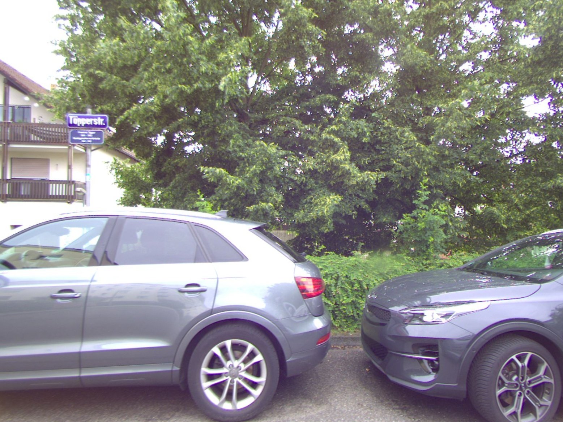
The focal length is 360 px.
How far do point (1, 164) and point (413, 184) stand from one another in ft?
65.5

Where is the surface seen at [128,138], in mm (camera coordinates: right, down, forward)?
(-3337, -1528, 7823)

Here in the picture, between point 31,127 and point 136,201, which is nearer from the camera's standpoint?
point 136,201

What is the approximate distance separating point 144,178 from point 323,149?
7.08m

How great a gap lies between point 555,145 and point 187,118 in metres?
7.07

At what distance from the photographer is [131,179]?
418 inches

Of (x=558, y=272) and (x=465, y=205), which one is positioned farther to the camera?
(x=465, y=205)

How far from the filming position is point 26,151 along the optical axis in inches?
768

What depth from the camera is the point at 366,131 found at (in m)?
7.28

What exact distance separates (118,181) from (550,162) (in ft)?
38.1

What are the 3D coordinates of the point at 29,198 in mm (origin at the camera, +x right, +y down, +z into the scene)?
(-12705, -632, 18148)

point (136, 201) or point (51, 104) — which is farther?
point (136, 201)

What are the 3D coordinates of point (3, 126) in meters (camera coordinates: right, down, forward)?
(-13.90, -4.04, 18.02)

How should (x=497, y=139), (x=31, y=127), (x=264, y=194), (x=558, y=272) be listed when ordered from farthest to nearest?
(x=31, y=127) > (x=497, y=139) > (x=264, y=194) > (x=558, y=272)

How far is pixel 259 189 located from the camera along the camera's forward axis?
5918mm

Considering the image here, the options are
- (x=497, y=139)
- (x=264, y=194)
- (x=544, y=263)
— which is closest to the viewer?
(x=544, y=263)

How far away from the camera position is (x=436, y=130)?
613 cm

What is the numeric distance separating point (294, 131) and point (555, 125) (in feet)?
18.8

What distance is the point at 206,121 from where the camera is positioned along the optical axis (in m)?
5.85

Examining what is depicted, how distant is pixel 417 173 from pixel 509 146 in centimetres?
417

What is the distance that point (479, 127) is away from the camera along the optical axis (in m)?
7.61

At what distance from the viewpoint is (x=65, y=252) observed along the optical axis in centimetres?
404

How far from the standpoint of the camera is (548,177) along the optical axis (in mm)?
6712
